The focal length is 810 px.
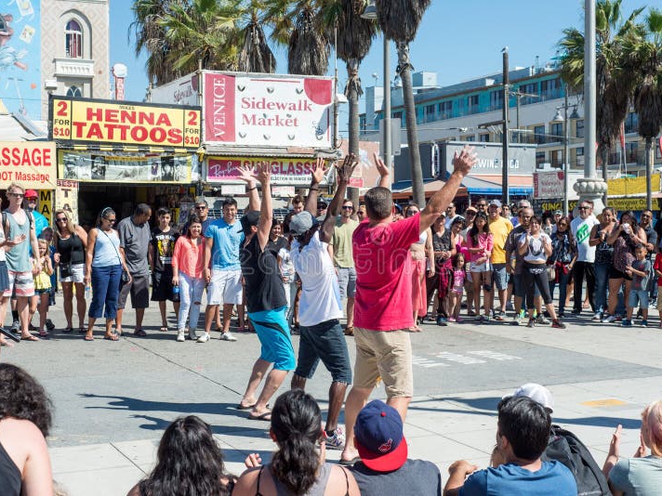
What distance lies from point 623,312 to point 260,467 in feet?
37.0

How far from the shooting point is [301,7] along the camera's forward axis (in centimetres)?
2426

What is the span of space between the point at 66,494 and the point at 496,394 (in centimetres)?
537

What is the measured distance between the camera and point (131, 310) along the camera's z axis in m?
14.3

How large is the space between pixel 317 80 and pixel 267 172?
13.4 meters

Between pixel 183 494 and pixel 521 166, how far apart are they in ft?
148

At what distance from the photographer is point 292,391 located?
3665mm

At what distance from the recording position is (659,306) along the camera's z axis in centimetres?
1279

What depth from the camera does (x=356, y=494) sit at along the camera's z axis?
3458 mm

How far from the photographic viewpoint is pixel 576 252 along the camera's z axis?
13.9 meters

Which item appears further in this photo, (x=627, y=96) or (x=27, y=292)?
(x=627, y=96)

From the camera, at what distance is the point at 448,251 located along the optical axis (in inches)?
512

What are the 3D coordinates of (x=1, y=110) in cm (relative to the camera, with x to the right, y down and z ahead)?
(-800, -333, 1960)

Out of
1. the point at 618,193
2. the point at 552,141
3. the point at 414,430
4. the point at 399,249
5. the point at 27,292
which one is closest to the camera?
the point at 399,249

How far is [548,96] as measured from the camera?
242 ft

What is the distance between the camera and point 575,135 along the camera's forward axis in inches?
2880

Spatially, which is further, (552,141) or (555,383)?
(552,141)

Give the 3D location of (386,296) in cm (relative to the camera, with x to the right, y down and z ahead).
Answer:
(39, 34, 569)

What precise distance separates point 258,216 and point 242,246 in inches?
12.1

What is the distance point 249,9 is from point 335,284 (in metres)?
20.7

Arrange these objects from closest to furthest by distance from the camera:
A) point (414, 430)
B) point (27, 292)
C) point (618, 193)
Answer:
point (414, 430)
point (27, 292)
point (618, 193)

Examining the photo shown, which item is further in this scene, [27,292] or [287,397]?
[27,292]

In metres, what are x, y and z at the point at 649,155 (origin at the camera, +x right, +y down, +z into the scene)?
(11.00, -3.19, 28.09)
